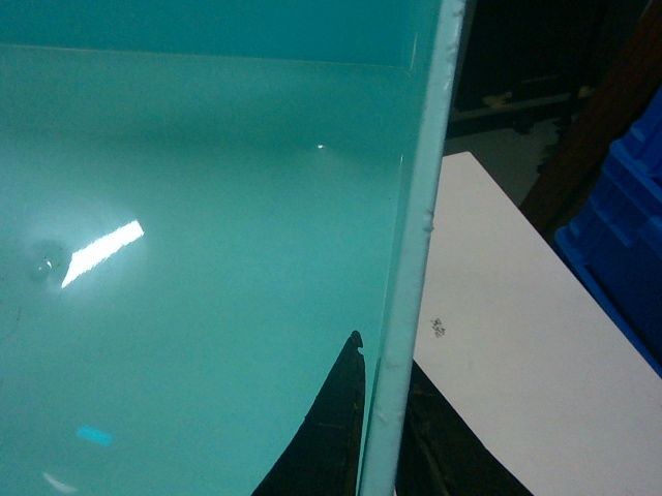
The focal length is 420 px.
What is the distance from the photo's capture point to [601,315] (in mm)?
411

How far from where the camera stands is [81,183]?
178mm

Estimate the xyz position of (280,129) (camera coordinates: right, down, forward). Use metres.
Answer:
(-0.024, -0.053, 0.173)

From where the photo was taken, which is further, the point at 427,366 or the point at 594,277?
the point at 594,277

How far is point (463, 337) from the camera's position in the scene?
1.295 feet

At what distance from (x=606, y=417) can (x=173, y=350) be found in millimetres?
367

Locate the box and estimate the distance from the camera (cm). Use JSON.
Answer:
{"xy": [206, 258], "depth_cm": 16.4}

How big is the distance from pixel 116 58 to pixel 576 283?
0.443 metres

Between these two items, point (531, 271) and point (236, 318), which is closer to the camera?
point (236, 318)

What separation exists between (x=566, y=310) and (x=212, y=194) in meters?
0.381

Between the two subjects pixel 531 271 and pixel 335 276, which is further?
pixel 531 271

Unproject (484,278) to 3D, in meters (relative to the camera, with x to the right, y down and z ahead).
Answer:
(0.154, 0.023, 0.436)

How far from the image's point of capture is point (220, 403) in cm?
15.2

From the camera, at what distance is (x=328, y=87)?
0.174m

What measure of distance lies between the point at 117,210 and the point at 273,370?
95mm

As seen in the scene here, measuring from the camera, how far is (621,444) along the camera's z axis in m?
0.341

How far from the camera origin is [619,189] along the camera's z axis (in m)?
0.474

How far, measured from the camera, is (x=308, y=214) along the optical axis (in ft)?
0.541

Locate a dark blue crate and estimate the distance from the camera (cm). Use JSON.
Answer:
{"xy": [625, 237], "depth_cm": 48.4}
